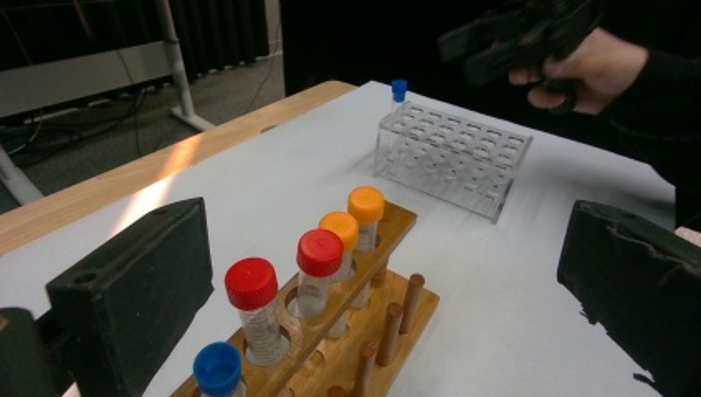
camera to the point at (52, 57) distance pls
65.5 in.
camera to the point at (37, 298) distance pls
11.1 in.
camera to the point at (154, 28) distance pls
77.7 in.
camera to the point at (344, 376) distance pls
9.2 in.
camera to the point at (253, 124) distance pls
22.9 in.
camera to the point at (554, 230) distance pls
15.0 in.
